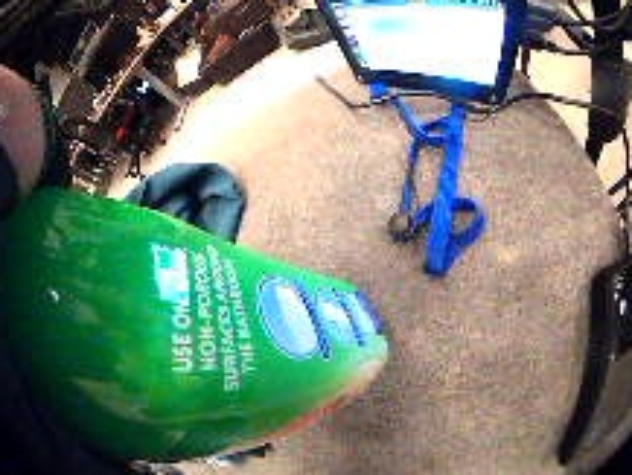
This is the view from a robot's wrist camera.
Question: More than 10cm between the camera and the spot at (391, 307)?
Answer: Yes.

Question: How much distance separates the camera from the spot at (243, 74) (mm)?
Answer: 1316mm.

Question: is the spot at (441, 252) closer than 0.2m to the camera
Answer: Yes.

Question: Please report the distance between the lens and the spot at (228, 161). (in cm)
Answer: 23.7cm.

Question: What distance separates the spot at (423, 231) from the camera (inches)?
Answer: 5.1in.

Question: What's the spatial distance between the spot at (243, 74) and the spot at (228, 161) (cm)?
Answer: 162.6cm.

